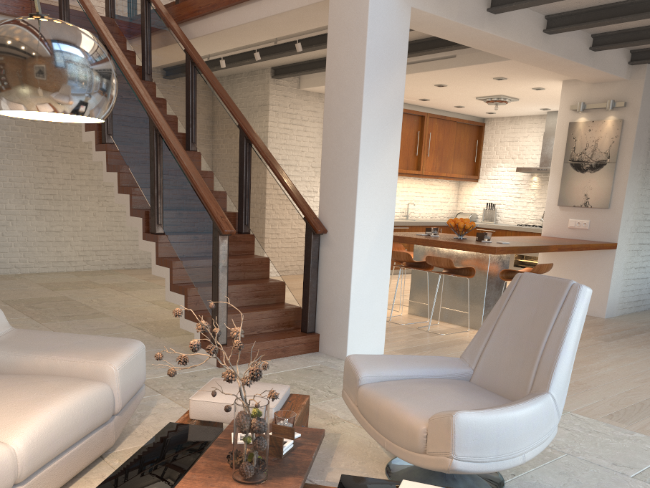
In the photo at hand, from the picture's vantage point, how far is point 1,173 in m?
8.64

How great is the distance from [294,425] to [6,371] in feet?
5.06

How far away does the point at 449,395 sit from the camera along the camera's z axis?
115 inches

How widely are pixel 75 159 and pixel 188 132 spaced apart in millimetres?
3401

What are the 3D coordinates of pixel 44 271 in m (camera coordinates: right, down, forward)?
(-4.09, 0.40, 9.07)

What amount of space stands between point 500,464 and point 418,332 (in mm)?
3887

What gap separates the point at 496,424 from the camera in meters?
2.44

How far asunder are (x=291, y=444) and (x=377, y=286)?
3009 millimetres

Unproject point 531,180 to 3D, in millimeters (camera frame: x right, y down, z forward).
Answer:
(3669, -1101, 11545)

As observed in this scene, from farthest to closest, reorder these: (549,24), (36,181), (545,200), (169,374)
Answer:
(545,200) > (36,181) > (549,24) > (169,374)

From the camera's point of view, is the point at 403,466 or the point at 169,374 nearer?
the point at 169,374

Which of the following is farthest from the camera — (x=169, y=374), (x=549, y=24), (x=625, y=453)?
(x=549, y=24)

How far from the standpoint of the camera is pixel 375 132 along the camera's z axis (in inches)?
198

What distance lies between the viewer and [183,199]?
5.09m

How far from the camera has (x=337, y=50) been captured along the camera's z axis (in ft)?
16.8

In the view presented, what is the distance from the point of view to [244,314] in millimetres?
5086

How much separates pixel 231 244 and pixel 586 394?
3.27 meters

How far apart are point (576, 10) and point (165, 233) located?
418 cm

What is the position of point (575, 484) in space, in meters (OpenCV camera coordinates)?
(1.24, 1.18, 2.98)

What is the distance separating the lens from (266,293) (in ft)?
18.1

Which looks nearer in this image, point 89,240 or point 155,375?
point 155,375

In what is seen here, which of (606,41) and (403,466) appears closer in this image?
(403,466)

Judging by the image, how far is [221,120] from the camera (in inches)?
247
